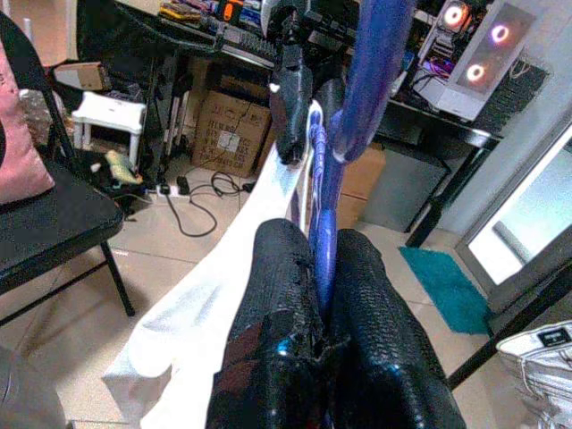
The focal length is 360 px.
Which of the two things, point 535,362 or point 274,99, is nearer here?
point 274,99

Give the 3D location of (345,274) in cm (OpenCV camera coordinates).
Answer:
(1.2, 1.3, 7.3)

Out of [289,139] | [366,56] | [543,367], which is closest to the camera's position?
[366,56]

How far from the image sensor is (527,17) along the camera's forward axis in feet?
4.244

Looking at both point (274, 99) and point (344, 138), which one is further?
point (274, 99)

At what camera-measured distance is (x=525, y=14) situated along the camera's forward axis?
1289 mm

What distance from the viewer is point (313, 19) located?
0.691ft

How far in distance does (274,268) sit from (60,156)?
46.50 inches

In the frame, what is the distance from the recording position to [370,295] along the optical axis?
0.066 meters

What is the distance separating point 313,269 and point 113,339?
1.102m

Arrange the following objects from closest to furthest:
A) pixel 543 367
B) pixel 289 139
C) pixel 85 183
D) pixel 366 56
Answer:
1. pixel 366 56
2. pixel 289 139
3. pixel 543 367
4. pixel 85 183

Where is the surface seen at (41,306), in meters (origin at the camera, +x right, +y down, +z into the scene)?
(-0.700, 0.275, 1.019)

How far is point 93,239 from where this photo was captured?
83.5 cm

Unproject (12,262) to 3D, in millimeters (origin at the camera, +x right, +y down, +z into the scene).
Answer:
(-523, 100, 681)

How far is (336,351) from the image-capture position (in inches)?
2.37

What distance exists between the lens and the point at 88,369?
3.006 ft

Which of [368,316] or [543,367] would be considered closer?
[368,316]

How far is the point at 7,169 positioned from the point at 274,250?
2.954 ft

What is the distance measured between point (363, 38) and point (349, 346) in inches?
1.97

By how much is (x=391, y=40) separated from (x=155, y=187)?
1.628m

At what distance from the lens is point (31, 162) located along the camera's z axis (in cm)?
80.8

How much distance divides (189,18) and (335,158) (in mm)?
1347

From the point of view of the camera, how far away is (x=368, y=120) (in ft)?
0.201
